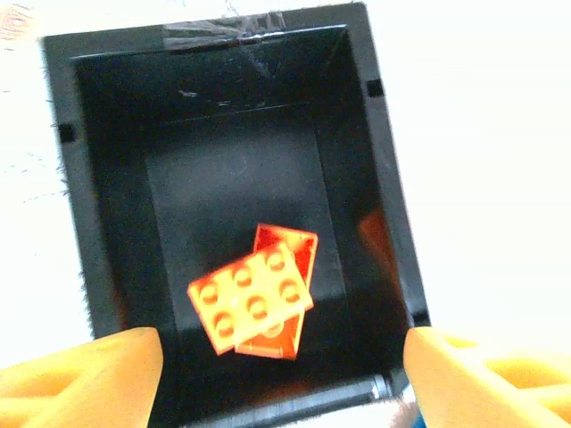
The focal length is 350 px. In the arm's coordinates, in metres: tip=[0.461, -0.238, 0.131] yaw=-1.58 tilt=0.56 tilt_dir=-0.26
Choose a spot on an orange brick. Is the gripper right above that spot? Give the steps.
Orange brick: pixel (256, 292)
Where the gripper would land: (272, 303)
Gap right in the picture ≈ -0.008 m
Gap up in the picture ≈ 0.006 m
Picture right, in the arm's axes = (cos(yaw), sin(yaw)) = (cos(-1.58), sin(-1.58)) = (-0.009, -1.000)
Picture up, in the arm's axes = (-sin(yaw), cos(yaw)) = (1.000, -0.009)
Move = gap right × picture right + gap up × picture up = -0.008 × (-0.009, -1.000) + 0.006 × (1.000, -0.009) = (0.006, 0.008) m
New position = tip + move = (0.461, -0.238) + (0.006, 0.008) = (0.467, -0.230) m
Length of the move = √(0.006² + 0.008²) = 0.010 m
Lined up (within 0.02 m)? 0.010 < 0.02, so yes
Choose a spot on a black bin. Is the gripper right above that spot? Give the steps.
Black bin: pixel (207, 129)
Where the gripper would land: (272, 303)
Gap right in the picture ≈ -0.033 m
Gap up in the picture ≈ 0.093 m
Picture right, in the arm's axes = (cos(yaw), sin(yaw)) = (cos(-1.58), sin(-1.58)) = (-0.009, -1.000)
Picture up, in the arm's axes = (-sin(yaw), cos(yaw)) = (1.000, -0.009)
Move = gap right × picture right + gap up × picture up = -0.033 × (-0.009, -1.000) + 0.093 × (1.000, -0.009) = (0.093, 0.032) m
New position = tip + move = (0.461, -0.238) + (0.093, 0.032) = (0.554, -0.206) m
Length of the move = √(0.093² + 0.032²) = 0.098 m
Lined up (within 0.02 m)? 0.098 ≥ 0.02, so no
